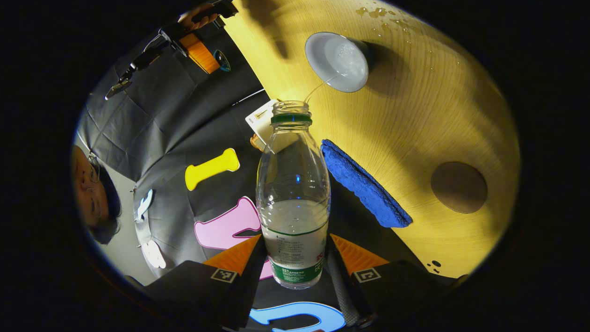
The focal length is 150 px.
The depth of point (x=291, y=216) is 9.4 cm.
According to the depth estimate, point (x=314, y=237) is 10.0 cm from the camera.
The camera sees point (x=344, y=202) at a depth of 45.4 cm.
